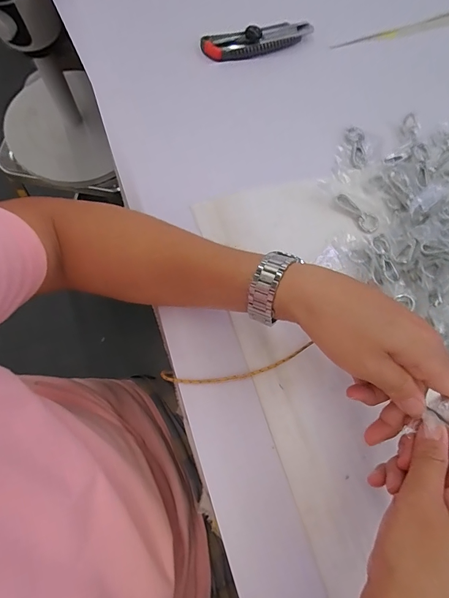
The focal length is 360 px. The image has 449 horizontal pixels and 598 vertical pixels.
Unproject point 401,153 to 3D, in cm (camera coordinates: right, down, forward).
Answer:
(21.3, -17.2, 44.1)

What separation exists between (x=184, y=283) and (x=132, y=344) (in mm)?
906

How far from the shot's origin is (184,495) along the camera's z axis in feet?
1.37

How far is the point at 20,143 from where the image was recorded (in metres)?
0.84

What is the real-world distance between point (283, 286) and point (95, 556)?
0.24 metres

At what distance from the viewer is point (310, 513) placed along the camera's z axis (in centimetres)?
30.2

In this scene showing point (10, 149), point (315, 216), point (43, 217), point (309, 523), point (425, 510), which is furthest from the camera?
point (10, 149)

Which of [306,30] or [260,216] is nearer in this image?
[260,216]

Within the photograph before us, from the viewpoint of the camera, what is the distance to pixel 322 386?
34.1cm

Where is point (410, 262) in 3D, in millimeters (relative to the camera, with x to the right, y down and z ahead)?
(198, -37, 379)

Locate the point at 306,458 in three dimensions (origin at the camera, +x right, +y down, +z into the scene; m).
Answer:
(0.078, 0.151, 0.320)

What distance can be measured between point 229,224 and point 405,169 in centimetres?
21.6

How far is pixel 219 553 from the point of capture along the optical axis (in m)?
0.42

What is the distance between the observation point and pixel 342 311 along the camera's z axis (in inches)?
9.82

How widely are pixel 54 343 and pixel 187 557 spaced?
868mm

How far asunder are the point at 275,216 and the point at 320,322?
0.672 ft

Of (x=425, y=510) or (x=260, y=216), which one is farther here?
(x=260, y=216)

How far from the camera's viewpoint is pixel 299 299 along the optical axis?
260mm

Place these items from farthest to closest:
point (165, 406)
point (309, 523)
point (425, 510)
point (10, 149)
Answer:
1. point (10, 149)
2. point (165, 406)
3. point (309, 523)
4. point (425, 510)

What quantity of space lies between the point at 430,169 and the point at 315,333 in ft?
1.02

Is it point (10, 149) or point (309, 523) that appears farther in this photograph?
point (10, 149)

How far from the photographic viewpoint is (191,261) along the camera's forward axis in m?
0.29

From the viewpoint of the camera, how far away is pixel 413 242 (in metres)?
0.38
